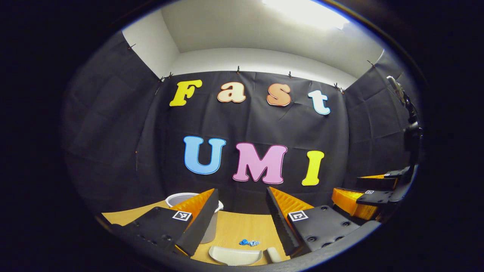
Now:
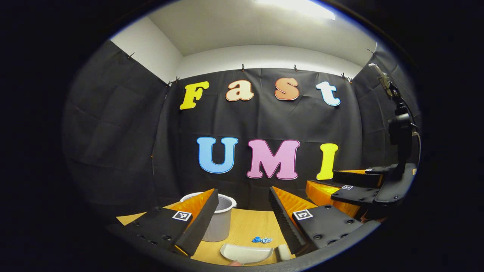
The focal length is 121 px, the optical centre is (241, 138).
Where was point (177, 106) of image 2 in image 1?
[167, 103]
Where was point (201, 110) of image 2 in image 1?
[191, 108]
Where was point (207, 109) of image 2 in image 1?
[197, 108]
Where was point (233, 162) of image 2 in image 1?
[220, 164]
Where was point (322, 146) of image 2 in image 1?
[309, 153]
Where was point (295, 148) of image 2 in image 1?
[282, 154]
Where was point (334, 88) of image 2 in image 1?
[325, 97]
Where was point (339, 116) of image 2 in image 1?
[328, 125]
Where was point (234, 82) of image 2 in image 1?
[227, 84]
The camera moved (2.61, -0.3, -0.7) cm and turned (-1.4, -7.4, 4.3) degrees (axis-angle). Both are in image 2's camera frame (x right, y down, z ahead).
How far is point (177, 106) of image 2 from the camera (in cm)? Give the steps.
In image 1: (167, 103)
Lens distortion: too large to triangulate
Depth by eye ≈ 105.9 cm
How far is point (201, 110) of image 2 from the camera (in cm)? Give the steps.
In image 1: (191, 108)
Lens distortion: too large to triangulate
Depth by eye ≈ 98.9 cm
